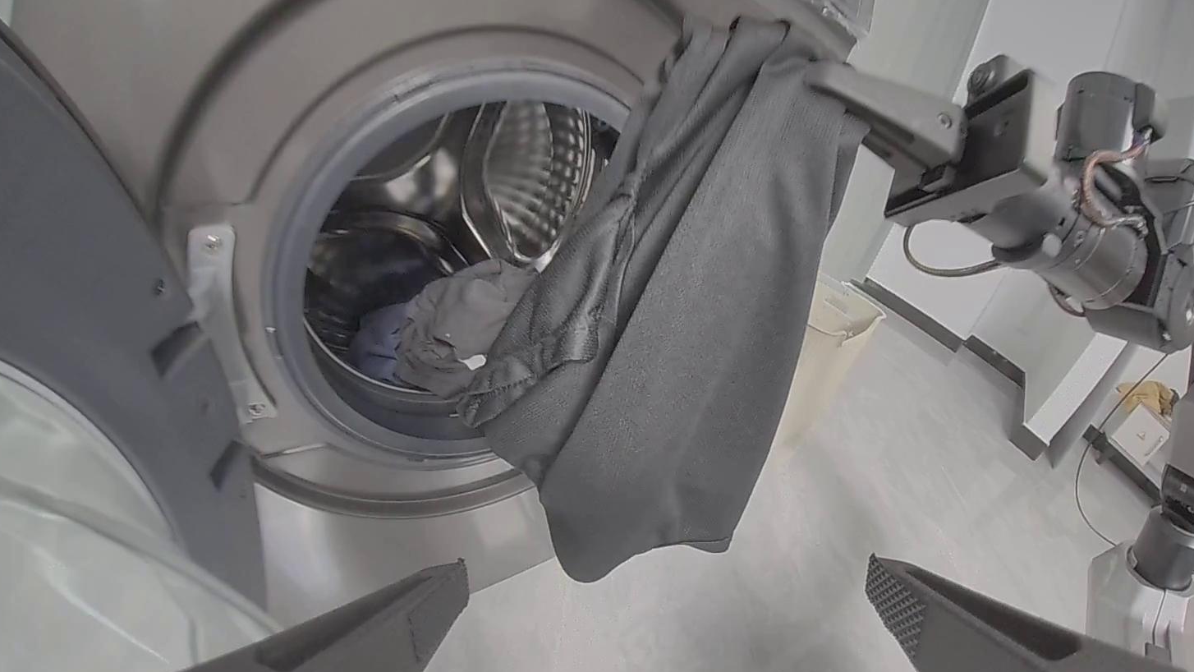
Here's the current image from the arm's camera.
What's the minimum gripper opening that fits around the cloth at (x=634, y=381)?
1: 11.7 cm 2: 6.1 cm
1
